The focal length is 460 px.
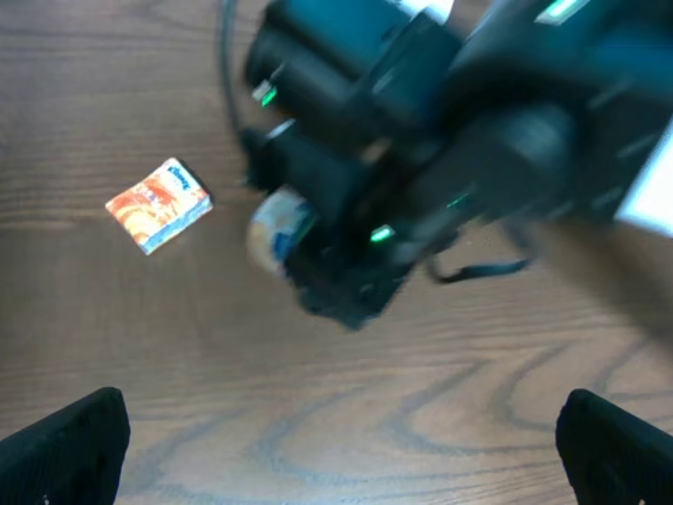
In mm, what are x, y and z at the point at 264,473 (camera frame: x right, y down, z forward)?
(-57, 175, 360)

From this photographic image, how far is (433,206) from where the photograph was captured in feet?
0.62

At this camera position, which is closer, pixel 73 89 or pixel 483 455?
pixel 483 455

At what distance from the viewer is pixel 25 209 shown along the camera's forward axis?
40.9 centimetres

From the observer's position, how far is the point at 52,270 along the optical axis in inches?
15.51

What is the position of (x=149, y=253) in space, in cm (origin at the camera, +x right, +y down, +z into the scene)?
(-16.7, 0.1, 40.9)

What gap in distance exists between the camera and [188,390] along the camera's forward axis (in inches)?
14.75

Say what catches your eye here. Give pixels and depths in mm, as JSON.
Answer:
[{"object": "packet", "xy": [159, 206], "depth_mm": 389}]

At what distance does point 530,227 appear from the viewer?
0.47m

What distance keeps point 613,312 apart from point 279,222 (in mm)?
338

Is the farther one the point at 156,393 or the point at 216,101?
the point at 216,101

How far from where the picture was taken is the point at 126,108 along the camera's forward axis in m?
0.46

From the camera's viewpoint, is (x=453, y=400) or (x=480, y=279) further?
(x=480, y=279)

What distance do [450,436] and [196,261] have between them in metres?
0.27

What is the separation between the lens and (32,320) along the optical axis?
14.90 inches

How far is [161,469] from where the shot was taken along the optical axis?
35.3cm

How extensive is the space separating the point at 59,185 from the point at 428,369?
37.6cm

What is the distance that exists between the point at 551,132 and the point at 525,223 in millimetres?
364
